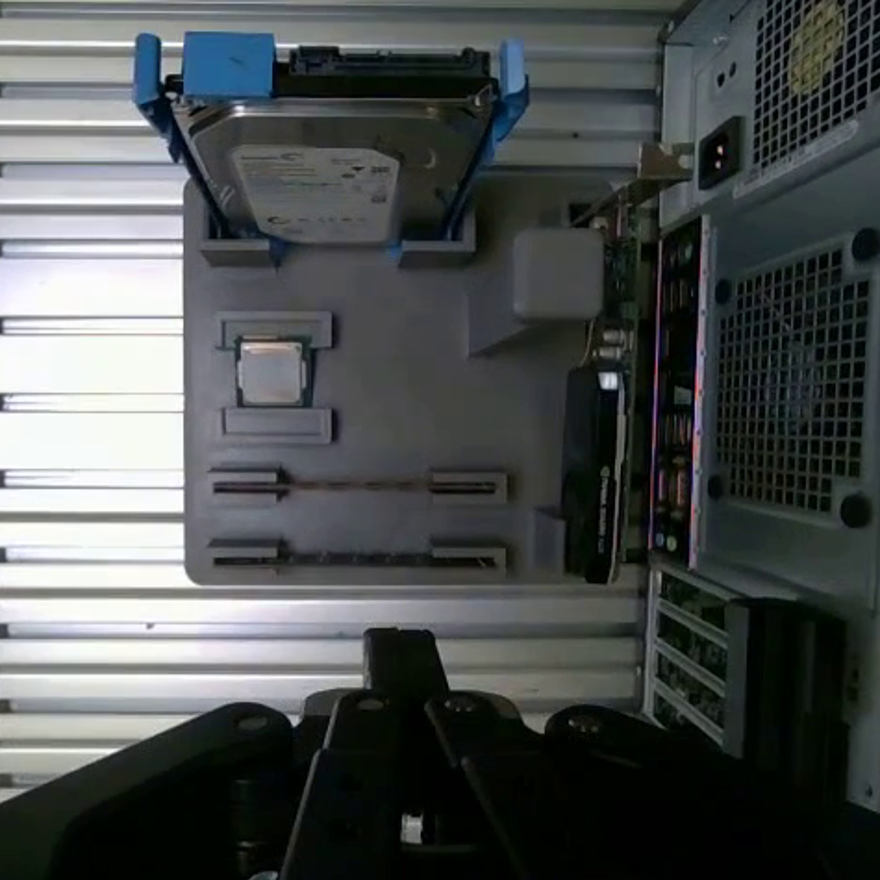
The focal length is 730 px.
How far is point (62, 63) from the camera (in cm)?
36.7
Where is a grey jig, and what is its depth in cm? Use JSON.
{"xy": [401, 399], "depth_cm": 36.8}
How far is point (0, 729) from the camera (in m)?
0.382
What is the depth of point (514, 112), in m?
0.222
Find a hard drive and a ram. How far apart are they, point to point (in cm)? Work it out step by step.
Hard drive: pixel (319, 175), depth ≈ 26.8 cm
Ram: pixel (358, 486), depth ≈ 36.9 cm
Offset across the image ≈ 12.0 cm
Depth offset = 36.9 − 26.8 = 10.1 cm
Straight-line distance = √(offset across the image² + depth offset²) = √(12.0² + 10.1²) = 15.7 cm
